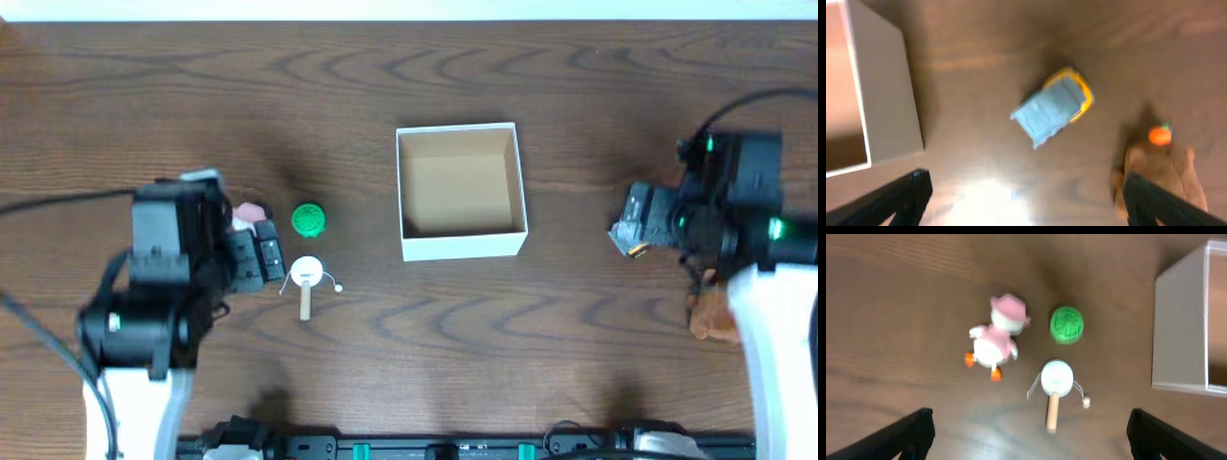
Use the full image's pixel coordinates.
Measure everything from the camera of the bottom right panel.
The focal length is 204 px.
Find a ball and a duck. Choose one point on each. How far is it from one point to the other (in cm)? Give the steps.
Ball: at (1067, 323), depth ≈ 30.6 cm
Duck: at (996, 341), depth ≈ 28.5 cm
Offset across the image ≈ 10.6 cm
Depth offset = 30.6 - 28.5 = 2.1 cm
Total distance = √(offset across the image² + depth offset²) = √(10.6² + 2.1²) = 10.8 cm
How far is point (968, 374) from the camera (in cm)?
32.0
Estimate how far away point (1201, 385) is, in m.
0.236
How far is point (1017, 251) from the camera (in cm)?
35.3
